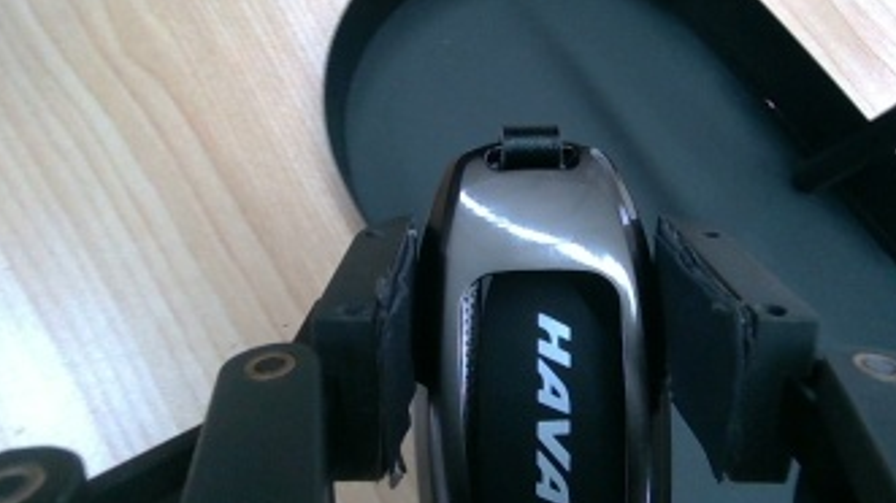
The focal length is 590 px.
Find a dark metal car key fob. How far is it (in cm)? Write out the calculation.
Position in the image: (540, 409)
Opposite edges: (420, 340), (651, 340)
Size in pixels = 651 - 420 = 231 px
True size ~ 3.4 cm
Depth = focal length * true size / size in pixels = 590 * 3.4 / 231 = 8.7 cm
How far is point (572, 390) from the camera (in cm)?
8.4
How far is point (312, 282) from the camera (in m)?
0.204
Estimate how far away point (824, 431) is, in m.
0.064
